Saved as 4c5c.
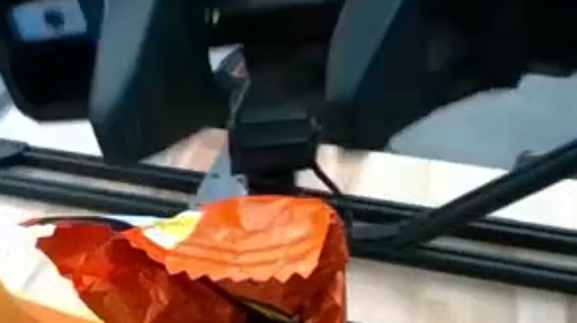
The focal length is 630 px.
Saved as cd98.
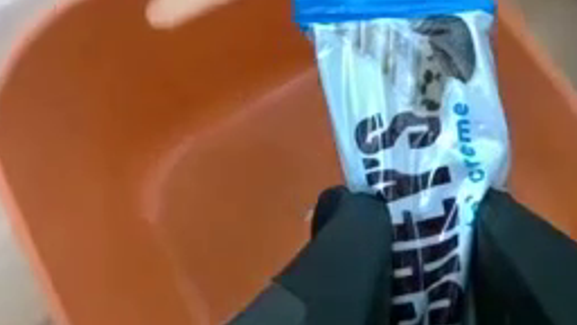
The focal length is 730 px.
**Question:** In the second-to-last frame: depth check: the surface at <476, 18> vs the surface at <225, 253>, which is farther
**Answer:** the surface at <476, 18>

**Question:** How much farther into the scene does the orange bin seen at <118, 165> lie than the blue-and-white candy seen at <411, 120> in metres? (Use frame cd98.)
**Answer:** 0.129 meters

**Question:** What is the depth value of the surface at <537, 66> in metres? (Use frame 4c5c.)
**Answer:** 0.159 meters

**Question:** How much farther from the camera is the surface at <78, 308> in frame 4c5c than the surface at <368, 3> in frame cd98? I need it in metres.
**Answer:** 0.486 meters

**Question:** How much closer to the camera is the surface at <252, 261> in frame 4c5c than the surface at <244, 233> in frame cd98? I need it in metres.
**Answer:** 0.152 meters

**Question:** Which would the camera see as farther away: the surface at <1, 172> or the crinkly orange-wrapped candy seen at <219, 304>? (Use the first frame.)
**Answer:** the surface at <1, 172>

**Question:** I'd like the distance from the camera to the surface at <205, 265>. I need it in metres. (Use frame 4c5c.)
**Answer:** 0.090 meters

